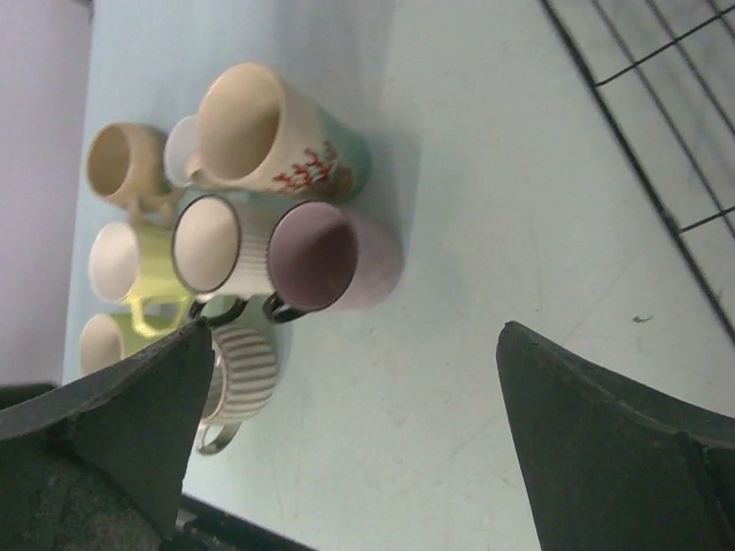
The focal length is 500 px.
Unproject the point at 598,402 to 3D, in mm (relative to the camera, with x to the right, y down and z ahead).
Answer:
(41, 23, 88)

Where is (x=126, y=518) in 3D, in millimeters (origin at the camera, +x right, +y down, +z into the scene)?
(-46, 46, 93)

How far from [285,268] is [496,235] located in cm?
17.6

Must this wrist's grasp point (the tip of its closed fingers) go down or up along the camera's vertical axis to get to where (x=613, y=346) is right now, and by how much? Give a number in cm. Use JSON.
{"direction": "down", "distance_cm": 3.4}

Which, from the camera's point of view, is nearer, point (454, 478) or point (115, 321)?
point (454, 478)

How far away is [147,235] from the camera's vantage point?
0.477 m

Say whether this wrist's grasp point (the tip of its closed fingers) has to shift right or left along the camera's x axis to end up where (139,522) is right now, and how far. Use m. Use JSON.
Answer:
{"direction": "left", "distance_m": 0.042}

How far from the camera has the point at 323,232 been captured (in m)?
0.437

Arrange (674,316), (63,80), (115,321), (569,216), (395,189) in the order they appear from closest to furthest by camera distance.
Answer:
1. (674,316)
2. (569,216)
3. (395,189)
4. (115,321)
5. (63,80)

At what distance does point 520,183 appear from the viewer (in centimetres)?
39.5

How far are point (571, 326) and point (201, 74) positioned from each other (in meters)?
0.507

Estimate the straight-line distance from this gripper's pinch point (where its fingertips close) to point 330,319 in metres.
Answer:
0.334

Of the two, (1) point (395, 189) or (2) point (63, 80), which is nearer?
(1) point (395, 189)

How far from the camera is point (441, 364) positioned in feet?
1.379

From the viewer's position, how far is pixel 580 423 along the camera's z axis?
0.096 meters

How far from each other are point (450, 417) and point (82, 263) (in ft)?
1.903

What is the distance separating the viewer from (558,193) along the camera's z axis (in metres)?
0.379

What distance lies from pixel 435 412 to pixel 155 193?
0.376m

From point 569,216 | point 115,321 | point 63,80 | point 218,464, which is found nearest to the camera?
point 569,216

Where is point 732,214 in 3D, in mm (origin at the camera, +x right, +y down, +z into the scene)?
(237, -40, 323)

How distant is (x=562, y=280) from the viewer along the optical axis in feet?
1.231

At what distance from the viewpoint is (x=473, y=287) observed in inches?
16.14

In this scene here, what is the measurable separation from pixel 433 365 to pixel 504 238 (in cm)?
12.2

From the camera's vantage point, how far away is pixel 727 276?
32.3cm

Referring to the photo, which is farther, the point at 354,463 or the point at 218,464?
the point at 218,464

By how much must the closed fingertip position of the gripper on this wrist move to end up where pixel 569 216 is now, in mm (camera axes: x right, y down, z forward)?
(156, -61, 226)

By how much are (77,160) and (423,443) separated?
0.682 m
